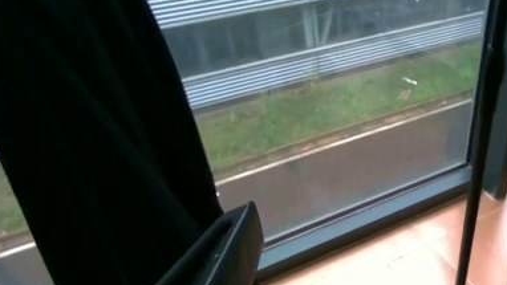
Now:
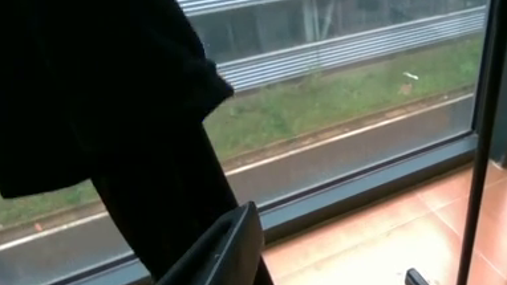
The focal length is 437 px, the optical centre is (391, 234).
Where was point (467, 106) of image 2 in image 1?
[465, 125]
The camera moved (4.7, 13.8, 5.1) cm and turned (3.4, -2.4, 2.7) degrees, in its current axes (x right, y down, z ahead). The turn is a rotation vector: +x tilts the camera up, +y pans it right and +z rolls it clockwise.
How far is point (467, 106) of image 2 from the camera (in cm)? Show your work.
Same point in image 1: (465, 125)
Lens distortion: small
With the camera's turn undone = (465, 125) rotated by (-3.4, 2.4, -2.7) degrees = (478, 148)
Disparity in y = 148 − 106 = 42 px
Pixels from centre = 148 − 234 = -86 px
Depth = (focal length × move down − pixels from centre × move ahead) ÷ disparity = (437 × 13.8 − (-86) × 5.1) ÷ 42 = (6030.6 − (-438.6)) ÷ 42 = 6469.2 ÷ 42 = 154.0 cm
